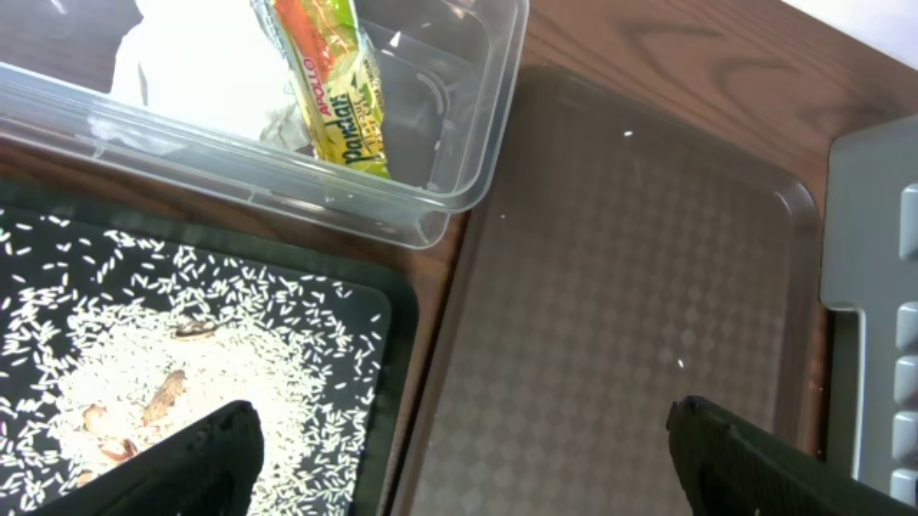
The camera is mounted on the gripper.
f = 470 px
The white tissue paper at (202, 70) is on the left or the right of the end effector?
left

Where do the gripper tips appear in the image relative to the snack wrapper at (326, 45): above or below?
below

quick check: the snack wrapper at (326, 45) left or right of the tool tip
left

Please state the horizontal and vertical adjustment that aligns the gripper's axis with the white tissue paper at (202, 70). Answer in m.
left 0.151 m and up 0.052 m

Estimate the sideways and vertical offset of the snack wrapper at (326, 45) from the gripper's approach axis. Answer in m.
left 0.077 m and up 0.065 m

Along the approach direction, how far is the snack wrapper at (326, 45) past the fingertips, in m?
0.218 m

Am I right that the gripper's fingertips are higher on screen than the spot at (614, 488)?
yes

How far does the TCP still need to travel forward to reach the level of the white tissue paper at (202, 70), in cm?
21.8 cm

